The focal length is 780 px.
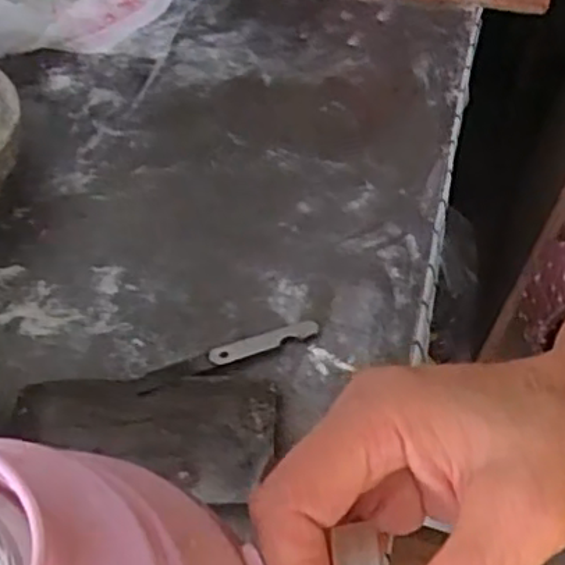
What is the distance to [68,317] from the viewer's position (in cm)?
64.4

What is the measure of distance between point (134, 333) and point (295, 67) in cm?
37.9

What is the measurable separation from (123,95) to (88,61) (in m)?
0.073

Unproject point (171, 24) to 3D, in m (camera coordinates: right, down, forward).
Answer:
(-0.123, -0.290, 0.898)

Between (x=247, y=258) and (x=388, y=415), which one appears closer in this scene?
(x=388, y=415)

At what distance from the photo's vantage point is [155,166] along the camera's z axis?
751 millimetres

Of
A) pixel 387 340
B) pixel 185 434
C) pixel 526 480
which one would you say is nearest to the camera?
pixel 526 480

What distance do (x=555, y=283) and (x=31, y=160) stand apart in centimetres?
58.4

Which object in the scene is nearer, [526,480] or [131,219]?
[526,480]

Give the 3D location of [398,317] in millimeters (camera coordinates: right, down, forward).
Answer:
(95, 29, 631)

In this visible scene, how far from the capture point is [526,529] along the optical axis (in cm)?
20.3

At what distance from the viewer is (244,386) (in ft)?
1.910

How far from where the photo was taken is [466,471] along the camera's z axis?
22.2 cm

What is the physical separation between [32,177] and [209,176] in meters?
0.163

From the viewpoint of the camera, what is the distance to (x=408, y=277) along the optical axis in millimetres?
655

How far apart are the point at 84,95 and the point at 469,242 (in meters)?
0.712

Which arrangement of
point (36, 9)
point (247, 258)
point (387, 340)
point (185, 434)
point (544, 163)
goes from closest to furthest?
1. point (185, 434)
2. point (387, 340)
3. point (247, 258)
4. point (36, 9)
5. point (544, 163)

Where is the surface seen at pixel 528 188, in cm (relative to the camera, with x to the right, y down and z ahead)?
(52.1, -19.9, 162.8)

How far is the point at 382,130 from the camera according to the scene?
77.7 centimetres

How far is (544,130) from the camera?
1564 millimetres

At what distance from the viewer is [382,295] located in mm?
644

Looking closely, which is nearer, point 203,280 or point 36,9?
point 203,280

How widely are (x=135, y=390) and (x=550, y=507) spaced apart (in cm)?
42.3
